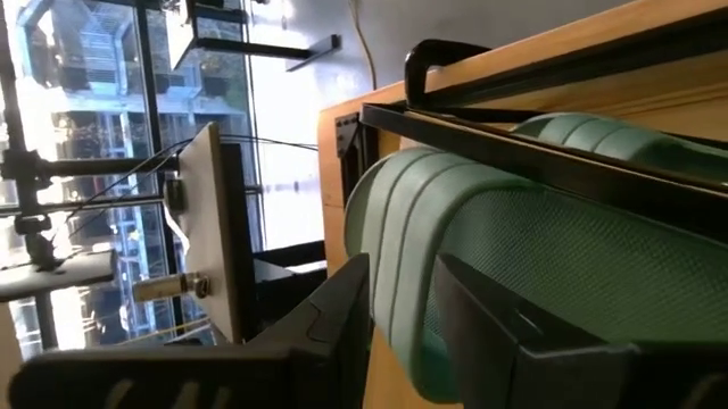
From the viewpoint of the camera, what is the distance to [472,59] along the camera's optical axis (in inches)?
14.07

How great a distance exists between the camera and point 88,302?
2.70 metres

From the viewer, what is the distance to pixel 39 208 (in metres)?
0.83

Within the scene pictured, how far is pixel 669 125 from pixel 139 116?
3485 millimetres

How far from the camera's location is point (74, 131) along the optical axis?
2.76m

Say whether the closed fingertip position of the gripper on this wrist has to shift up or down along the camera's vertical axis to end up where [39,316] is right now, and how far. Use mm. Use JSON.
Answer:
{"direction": "down", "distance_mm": 747}

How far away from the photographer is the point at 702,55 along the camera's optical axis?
22.0 cm

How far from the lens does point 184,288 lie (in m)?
0.97

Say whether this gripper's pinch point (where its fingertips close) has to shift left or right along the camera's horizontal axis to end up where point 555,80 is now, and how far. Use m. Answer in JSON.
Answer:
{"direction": "right", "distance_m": 0.138}

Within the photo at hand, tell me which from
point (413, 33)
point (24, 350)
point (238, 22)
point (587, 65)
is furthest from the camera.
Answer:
point (238, 22)

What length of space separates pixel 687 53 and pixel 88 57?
3559mm

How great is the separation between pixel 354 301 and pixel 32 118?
11.693 ft

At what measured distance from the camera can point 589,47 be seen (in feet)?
0.87

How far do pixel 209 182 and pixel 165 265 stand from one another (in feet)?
9.21

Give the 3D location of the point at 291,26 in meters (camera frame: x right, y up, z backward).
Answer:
(-0.558, 1.280, -2.626)

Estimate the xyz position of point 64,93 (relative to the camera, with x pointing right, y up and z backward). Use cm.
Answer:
(-225.4, 82.7, -269.4)

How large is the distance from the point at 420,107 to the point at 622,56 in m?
0.20

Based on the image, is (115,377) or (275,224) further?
(275,224)

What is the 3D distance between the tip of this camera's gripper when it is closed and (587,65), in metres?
0.25

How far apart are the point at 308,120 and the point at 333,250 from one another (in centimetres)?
204.8

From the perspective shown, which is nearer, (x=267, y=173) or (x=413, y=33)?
(x=413, y=33)

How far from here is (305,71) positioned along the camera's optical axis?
2526 millimetres

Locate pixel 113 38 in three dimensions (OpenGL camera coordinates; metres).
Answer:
(-1.966, 1.285, -2.798)

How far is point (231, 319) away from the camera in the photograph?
0.76 m

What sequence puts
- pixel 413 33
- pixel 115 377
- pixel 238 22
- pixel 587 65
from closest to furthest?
pixel 115 377 → pixel 587 65 → pixel 413 33 → pixel 238 22

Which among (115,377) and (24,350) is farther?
(24,350)

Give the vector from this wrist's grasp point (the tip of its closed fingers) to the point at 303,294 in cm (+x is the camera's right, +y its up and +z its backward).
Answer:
(-16.2, -18.3, -72.7)
